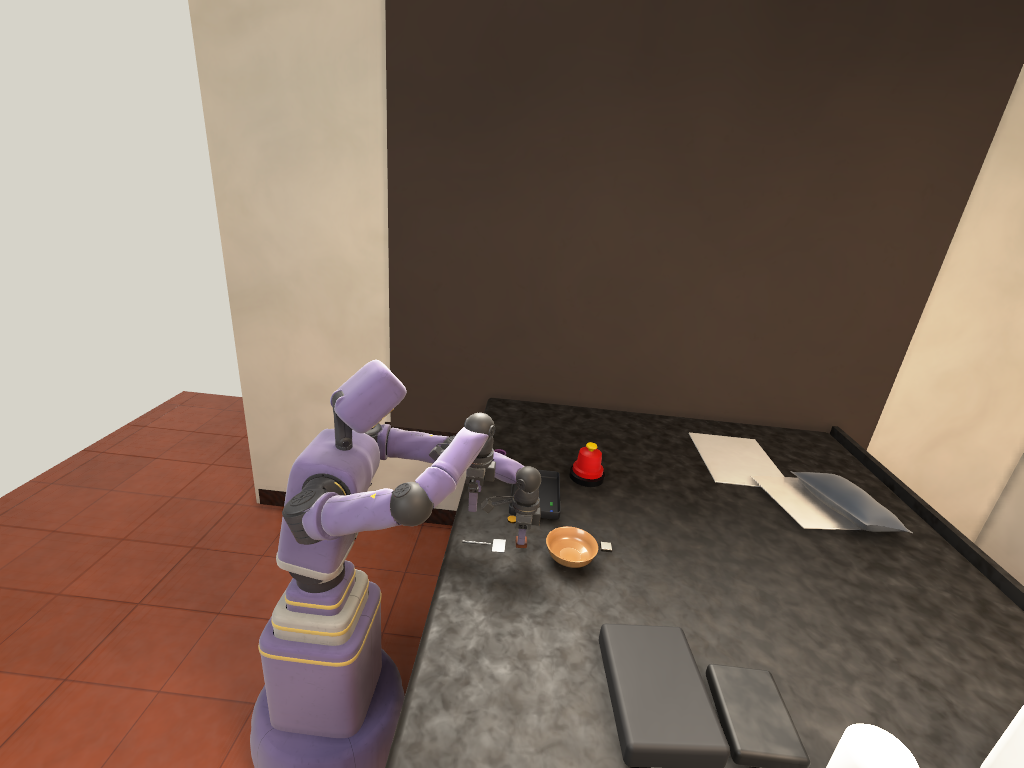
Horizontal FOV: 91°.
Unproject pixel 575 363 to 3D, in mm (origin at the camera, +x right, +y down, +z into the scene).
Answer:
(271, -88, 2143)

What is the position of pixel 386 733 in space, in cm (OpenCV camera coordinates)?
(-35.6, 99.2, 142.3)

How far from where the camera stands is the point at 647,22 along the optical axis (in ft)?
5.482

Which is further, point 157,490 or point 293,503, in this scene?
point 157,490

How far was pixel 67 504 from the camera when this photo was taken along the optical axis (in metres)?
2.431

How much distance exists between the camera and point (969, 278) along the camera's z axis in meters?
1.914

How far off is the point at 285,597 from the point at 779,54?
224.2 centimetres

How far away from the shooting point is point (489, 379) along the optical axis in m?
2.198

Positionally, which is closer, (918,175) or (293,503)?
(293,503)

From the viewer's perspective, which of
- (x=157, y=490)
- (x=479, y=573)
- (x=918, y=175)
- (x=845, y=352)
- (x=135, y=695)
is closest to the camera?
(x=479, y=573)

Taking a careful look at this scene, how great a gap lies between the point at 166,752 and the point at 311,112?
213.9cm

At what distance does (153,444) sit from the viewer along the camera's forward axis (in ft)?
9.764

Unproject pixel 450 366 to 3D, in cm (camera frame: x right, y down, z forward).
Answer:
(-26.8, -7.6, 218.8)

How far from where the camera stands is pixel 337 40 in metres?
1.761

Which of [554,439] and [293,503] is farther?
[554,439]

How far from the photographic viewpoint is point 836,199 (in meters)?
1.833

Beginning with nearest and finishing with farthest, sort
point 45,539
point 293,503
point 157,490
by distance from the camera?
point 293,503, point 45,539, point 157,490

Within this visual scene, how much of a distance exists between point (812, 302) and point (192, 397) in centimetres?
383.4

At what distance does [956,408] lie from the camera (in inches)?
83.15

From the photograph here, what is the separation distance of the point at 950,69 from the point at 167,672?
3.308 metres

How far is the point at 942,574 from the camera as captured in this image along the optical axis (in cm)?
138.2

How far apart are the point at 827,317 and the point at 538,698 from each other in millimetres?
1811

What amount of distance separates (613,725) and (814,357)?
1719 millimetres
